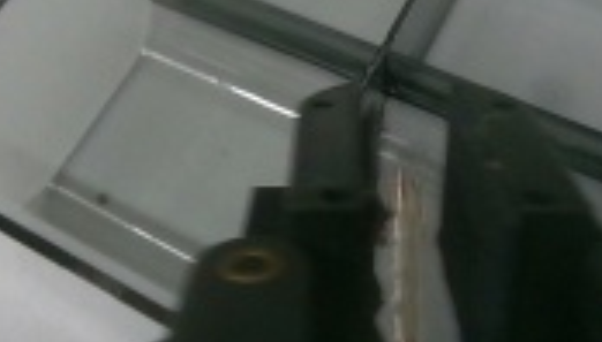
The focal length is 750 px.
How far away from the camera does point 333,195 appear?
3.24 inches

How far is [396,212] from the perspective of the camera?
0.490 feet

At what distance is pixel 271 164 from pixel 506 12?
6.4cm

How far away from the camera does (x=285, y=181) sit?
16.1 centimetres

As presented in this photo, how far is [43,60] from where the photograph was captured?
0.15m

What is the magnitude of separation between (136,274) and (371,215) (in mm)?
90

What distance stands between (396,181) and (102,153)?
66 millimetres

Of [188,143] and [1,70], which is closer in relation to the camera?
[1,70]

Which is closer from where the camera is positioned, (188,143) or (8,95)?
(8,95)

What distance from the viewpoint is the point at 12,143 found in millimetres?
153

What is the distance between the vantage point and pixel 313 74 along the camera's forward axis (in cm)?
16.9

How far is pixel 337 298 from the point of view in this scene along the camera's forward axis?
0.08 meters

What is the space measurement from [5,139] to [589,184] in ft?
0.39

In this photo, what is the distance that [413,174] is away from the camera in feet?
0.51

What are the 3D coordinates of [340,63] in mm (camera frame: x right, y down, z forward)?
(9, -23, 159)

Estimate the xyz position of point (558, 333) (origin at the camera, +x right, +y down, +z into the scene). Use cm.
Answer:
(2.6, 1.6, 7.5)

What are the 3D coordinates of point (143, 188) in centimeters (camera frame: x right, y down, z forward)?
(-3.4, 0.3, 16.6)

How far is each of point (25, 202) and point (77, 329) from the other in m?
0.03

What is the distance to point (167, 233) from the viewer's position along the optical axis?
16.1cm
